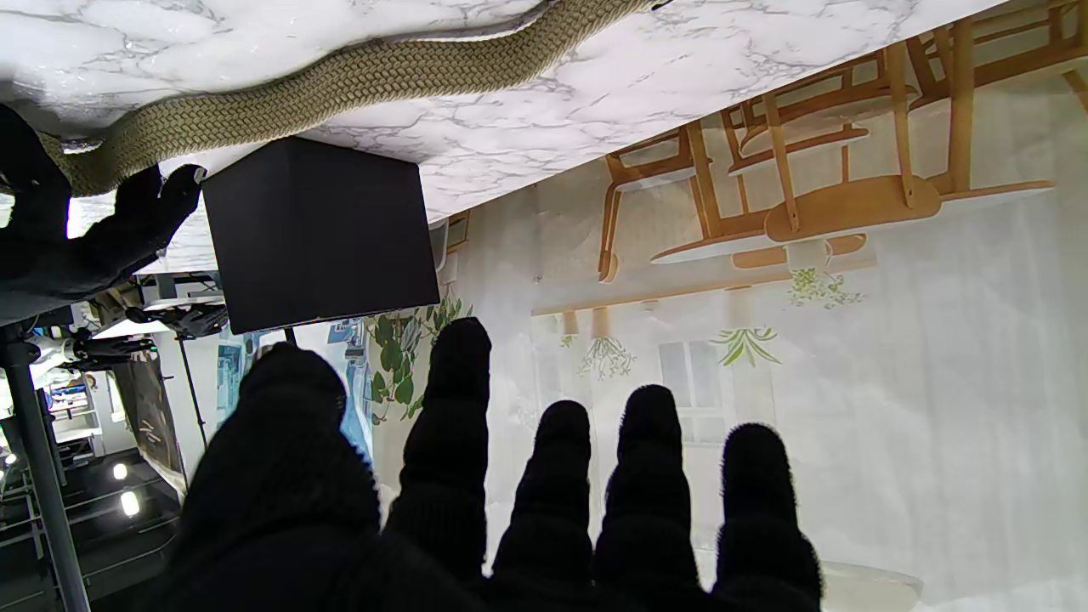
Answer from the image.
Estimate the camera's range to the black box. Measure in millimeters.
371 mm from the camera.

